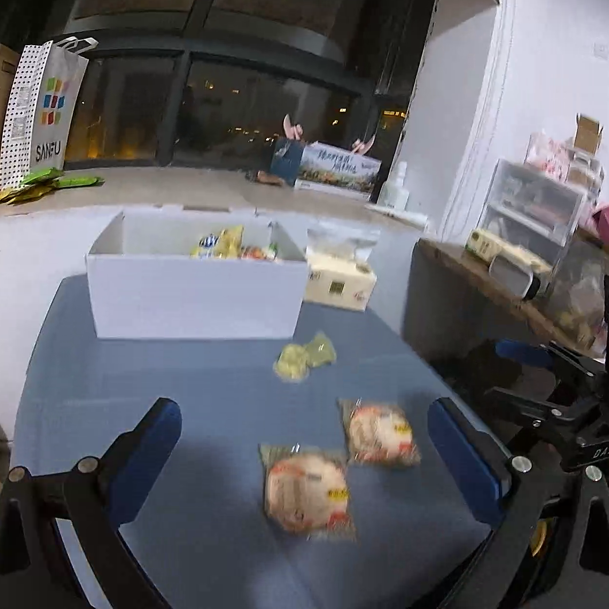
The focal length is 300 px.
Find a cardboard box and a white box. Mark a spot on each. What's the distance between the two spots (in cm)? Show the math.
Cardboard box: pixel (340, 282), depth ≈ 50.8 cm
White box: pixel (148, 289), depth ≈ 31.3 cm
Difference in the image plane ≈ 24.3 cm
Depth difference = 50.8 - 31.3 = 19.5 cm
Straight-line distance = sqrt(difference in the image plane^2 + depth difference^2) = sqrt(24.3^2 + 19.5^2) = 31.2 cm
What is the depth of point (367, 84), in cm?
90.4
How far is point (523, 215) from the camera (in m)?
0.687
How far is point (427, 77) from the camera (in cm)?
68.9
